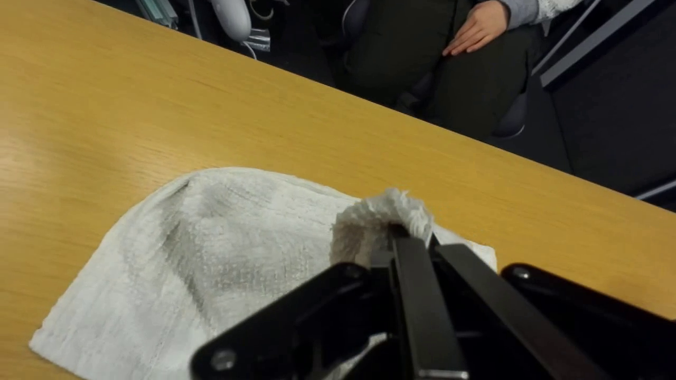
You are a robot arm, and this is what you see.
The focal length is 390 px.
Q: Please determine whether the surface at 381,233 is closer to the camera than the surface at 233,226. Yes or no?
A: Yes
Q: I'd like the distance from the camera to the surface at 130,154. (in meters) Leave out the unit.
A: 0.271
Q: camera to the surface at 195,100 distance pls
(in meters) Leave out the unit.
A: 0.310
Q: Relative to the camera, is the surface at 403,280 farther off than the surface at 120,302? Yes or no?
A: No
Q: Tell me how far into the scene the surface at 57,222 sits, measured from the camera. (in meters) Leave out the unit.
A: 0.237
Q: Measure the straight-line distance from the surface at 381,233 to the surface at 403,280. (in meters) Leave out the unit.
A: 0.053
